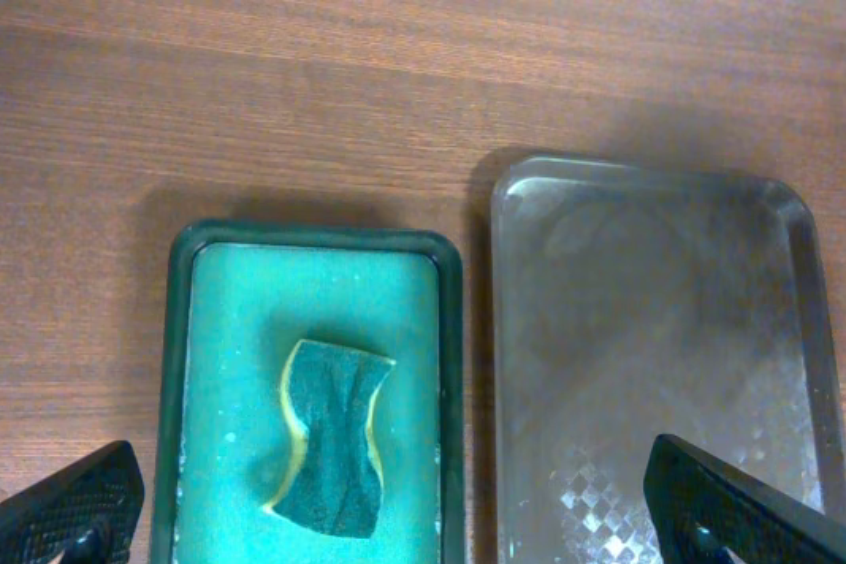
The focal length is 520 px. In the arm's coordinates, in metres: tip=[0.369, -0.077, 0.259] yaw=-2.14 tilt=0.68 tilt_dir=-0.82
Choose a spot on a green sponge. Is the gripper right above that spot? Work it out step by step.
Green sponge: pixel (327, 498)
Spot straight below the gripper: (323, 412)
Offset right in the picture ≈ 0.005 m
Offset up in the picture ≈ -0.052 m
Picture right, in the arm's axes = (cos(yaw), sin(yaw)) = (cos(-2.14), sin(-2.14)) = (-0.539, -0.842)
Picture up, in the arm's axes = (-sin(yaw), cos(yaw)) = (0.842, -0.539)
Move = offset right * picture right + offset up * picture up = 0.005 * (-0.539, -0.842) + (-0.052) * (0.842, -0.539) = (-0.046, 0.024) m
Goal = tip + move = (0.369, -0.077) + (-0.046, 0.024) = (0.323, -0.053) m
Length of the move = sqrt((-0.046)^2 + 0.024^2) = 0.052 m
Lined up (within 0.02 m)? 0.052 >= 0.02, so no
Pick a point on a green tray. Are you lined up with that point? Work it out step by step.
Green tray: pixel (208, 232)
Spot straight below the gripper: (323, 412)
Offset right in the picture ≈ -0.079 m
Offset up in the picture ≈ 0.116 m
Picture right, in the arm's axes = (cos(yaw), sin(yaw)) = (cos(-2.14), sin(-2.14)) = (-0.539, -0.842)
Picture up, in the arm's axes = (-sin(yaw), cos(yaw)) = (0.842, -0.539)
Move = offset right * picture right + offset up * picture up = -0.079 * (-0.539, -0.842) + 0.116 * (0.842, -0.539) = (0.140, 0.004) m
Goal = tip + move = (0.369, -0.077) + (0.140, 0.004) = (0.509, -0.073) m
Length of the move = sqrt(0.140^2 + 0.004^2) = 0.140 m
Lined up (within 0.02 m)? 0.140 >= 0.02, so no
